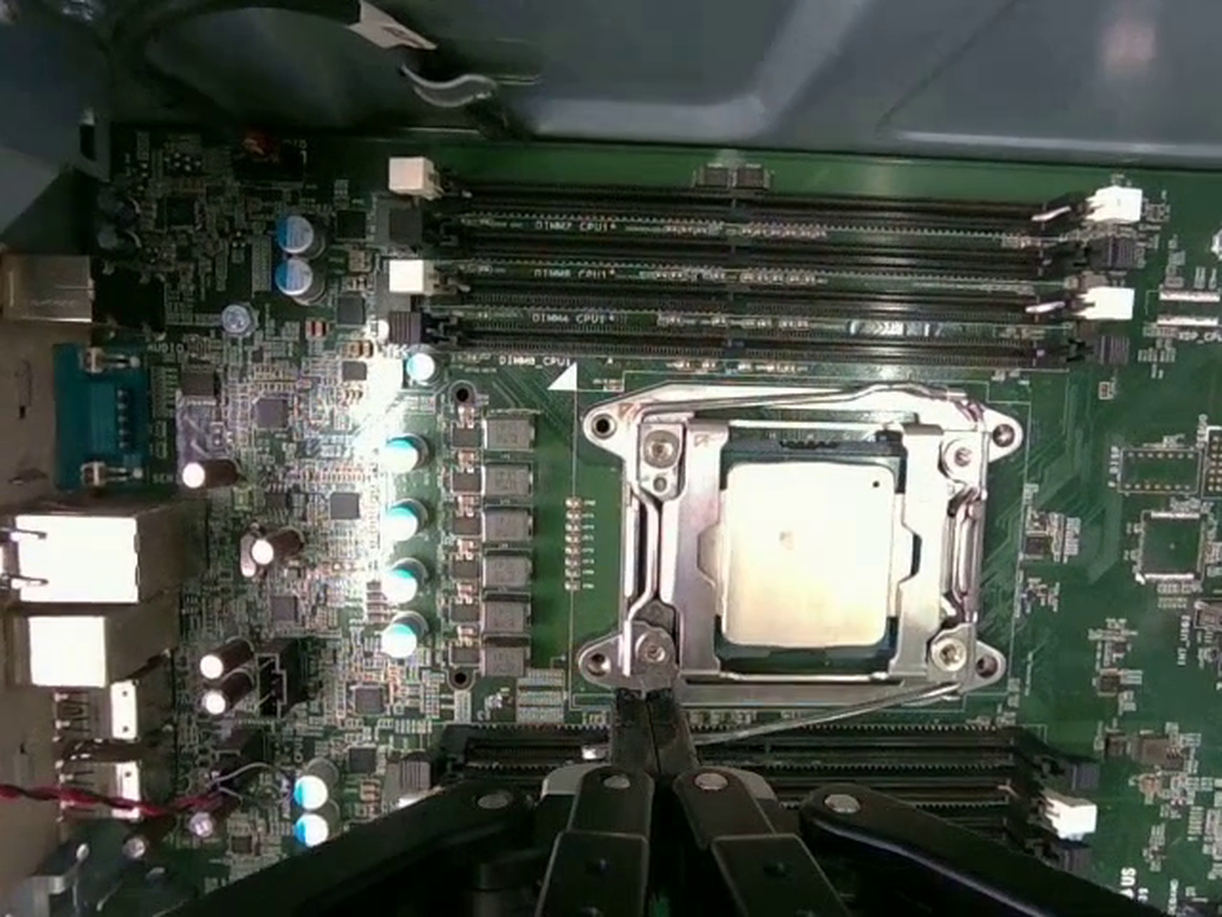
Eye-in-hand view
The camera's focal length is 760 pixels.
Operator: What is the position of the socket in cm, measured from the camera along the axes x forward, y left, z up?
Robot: 17.5, -1.2, -2.4
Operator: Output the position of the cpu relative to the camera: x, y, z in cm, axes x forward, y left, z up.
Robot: 17.2, -4.5, -1.9
